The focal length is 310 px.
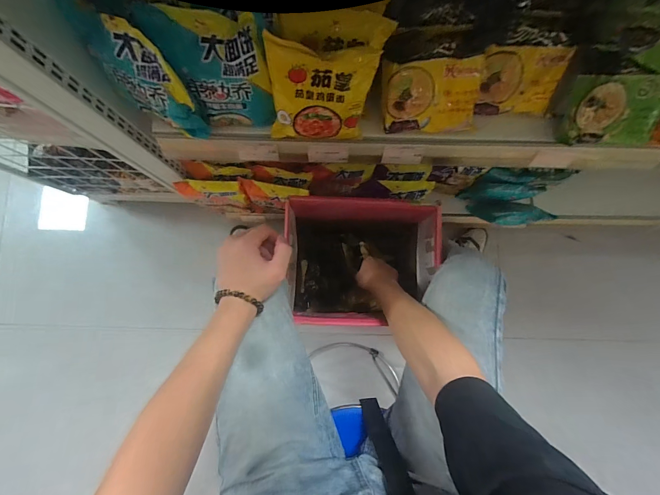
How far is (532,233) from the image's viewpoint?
114.5cm

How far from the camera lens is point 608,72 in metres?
0.451

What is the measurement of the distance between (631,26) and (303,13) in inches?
16.94

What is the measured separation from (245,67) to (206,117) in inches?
5.19

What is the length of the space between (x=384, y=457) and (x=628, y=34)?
666 millimetres

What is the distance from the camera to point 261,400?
0.409 metres

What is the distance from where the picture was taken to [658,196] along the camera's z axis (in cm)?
129.2

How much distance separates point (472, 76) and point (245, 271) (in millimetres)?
426

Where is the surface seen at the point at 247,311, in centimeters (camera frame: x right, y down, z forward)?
(-10.2, 8.0, 38.7)

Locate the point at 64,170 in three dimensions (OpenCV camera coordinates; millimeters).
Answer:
(-621, -179, 728)

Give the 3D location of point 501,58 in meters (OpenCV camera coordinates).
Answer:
(0.253, -0.278, 0.459)

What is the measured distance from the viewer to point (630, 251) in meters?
1.271

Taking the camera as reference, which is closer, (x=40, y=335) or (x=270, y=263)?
(x=270, y=263)

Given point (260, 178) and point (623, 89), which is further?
point (260, 178)

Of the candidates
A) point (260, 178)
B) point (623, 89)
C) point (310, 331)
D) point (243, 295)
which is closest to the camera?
point (243, 295)

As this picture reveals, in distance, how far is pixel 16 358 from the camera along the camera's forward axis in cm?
99.5

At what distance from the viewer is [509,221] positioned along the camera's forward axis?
0.785m

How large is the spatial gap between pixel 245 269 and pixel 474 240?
0.811 metres

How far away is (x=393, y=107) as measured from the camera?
477 millimetres

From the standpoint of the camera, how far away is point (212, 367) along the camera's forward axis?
325 millimetres

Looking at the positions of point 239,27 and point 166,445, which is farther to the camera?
point 239,27

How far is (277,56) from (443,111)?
264mm

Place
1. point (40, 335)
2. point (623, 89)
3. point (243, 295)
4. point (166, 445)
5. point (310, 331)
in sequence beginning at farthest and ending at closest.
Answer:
point (40, 335) > point (310, 331) > point (623, 89) > point (243, 295) > point (166, 445)
